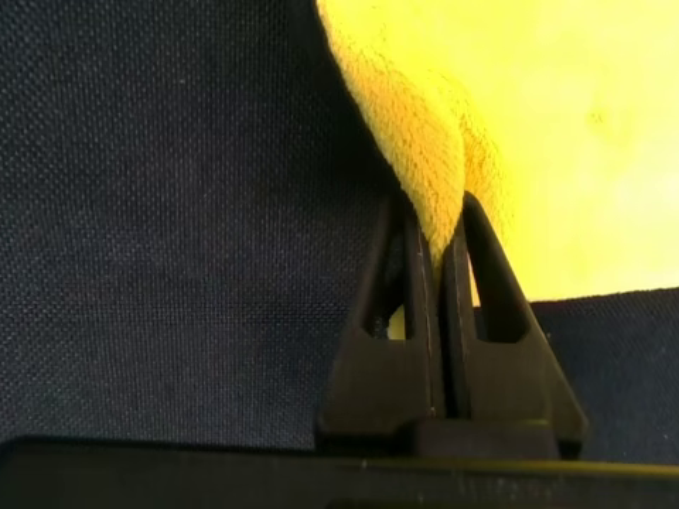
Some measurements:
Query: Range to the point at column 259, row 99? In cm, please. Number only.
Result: 12.8
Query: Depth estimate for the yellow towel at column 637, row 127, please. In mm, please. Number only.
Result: 148
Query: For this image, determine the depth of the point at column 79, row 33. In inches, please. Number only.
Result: 4.6
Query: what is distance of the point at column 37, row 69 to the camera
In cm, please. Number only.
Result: 11.8
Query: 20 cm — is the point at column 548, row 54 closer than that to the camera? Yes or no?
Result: yes
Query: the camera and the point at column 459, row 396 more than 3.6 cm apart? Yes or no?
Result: yes
